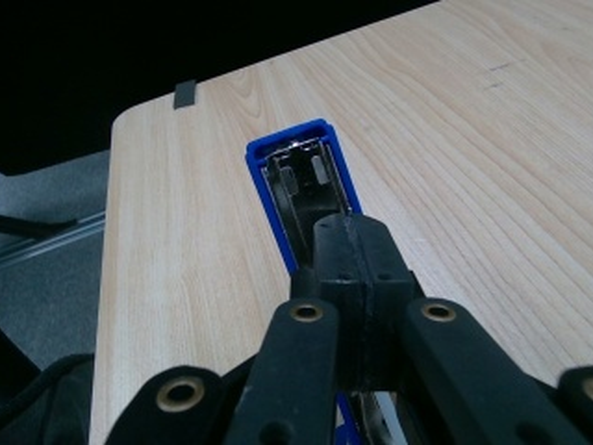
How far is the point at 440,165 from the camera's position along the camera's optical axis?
24.7cm

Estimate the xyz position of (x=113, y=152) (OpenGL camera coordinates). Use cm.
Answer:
(-15.5, 5.9, -34.8)

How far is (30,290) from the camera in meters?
1.17

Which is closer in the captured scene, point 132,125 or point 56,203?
point 132,125

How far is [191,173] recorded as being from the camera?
0.992 feet

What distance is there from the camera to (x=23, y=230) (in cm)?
123.2

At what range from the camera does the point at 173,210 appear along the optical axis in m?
0.28

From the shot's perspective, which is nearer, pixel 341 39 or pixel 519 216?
pixel 519 216

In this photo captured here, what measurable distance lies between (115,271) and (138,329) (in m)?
0.05

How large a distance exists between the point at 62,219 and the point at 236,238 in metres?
1.34

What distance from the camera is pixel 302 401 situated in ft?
0.17

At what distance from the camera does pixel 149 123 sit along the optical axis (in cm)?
37.1

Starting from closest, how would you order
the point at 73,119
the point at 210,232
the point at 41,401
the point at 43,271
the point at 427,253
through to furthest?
1. the point at 427,253
2. the point at 210,232
3. the point at 41,401
4. the point at 73,119
5. the point at 43,271

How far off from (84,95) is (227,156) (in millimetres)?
520

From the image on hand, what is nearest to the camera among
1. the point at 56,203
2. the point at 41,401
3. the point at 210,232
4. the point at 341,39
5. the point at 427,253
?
the point at 427,253

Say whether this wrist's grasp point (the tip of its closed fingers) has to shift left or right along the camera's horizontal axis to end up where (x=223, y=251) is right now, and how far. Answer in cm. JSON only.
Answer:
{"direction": "left", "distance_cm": 5.6}

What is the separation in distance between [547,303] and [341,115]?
0.641 ft

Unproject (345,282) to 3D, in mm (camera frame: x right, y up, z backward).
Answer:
(10, -12, -78)

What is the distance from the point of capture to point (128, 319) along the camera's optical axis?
0.22 meters

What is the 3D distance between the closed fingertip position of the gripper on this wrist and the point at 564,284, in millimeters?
129

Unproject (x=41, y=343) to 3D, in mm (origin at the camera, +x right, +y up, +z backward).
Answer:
(-635, -304, -1026)

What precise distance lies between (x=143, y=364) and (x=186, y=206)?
111 mm

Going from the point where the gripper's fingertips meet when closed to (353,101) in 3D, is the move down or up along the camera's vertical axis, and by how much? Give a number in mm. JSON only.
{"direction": "up", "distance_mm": 103}

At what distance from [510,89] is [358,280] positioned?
27.2 centimetres

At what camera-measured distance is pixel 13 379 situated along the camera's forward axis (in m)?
0.39

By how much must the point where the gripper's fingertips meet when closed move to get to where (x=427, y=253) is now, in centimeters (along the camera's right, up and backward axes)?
(5.5, -0.9, -9.4)
